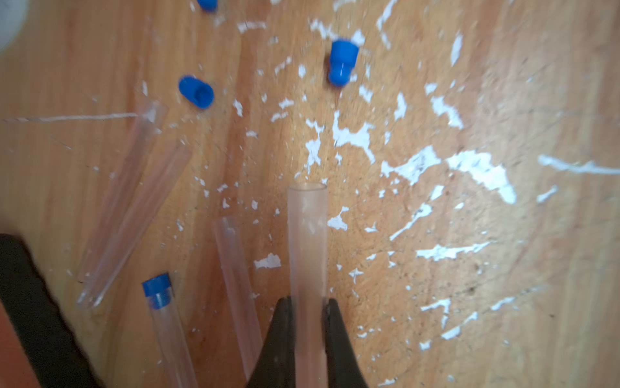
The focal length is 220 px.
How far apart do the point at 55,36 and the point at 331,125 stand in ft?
0.87

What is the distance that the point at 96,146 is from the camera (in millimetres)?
185

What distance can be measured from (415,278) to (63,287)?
28.7cm

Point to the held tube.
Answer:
[307,242]

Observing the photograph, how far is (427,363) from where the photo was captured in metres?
0.13

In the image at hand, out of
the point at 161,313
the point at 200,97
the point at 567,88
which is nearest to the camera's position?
the point at 567,88

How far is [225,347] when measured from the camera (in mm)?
159

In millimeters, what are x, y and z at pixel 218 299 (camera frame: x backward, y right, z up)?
(-160, -65, -70)

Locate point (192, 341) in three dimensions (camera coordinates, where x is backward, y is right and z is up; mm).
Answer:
(-166, -87, -102)

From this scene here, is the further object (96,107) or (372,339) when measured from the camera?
(96,107)

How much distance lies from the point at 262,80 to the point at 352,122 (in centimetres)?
6.7

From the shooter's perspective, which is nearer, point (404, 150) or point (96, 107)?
point (404, 150)

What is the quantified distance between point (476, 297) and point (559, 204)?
6.1 cm

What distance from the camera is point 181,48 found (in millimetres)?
162

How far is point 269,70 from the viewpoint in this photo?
0.478 ft

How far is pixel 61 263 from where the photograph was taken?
0.20 metres

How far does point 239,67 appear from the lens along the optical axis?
15.1 cm

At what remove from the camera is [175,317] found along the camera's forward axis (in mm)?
169

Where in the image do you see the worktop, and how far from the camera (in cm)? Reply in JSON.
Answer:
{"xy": [487, 100], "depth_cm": 11.6}
